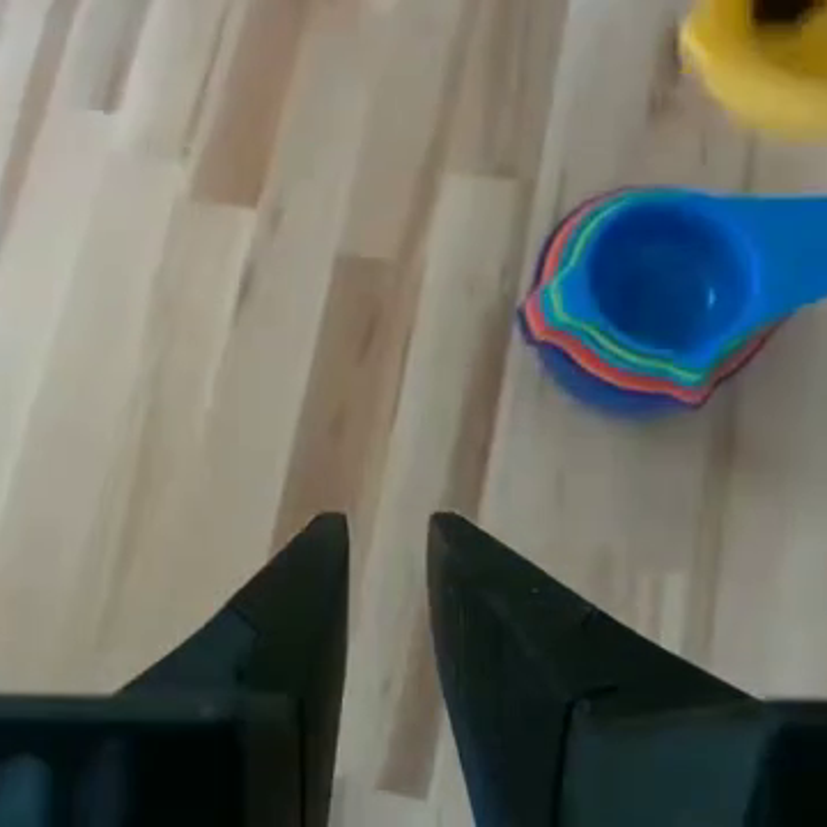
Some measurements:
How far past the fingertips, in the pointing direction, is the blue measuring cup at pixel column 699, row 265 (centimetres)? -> 17.4 cm.
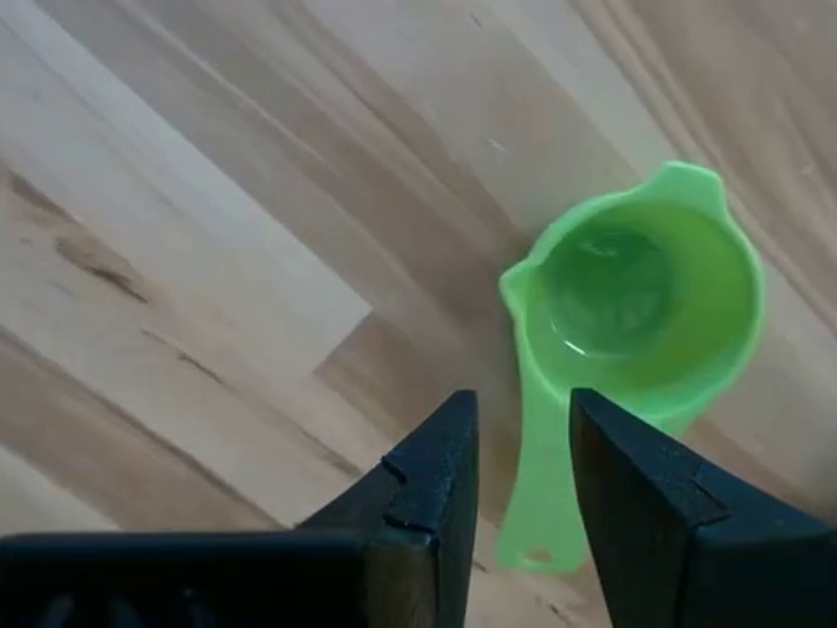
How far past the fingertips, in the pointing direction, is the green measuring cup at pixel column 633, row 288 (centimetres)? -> 7.5 cm.
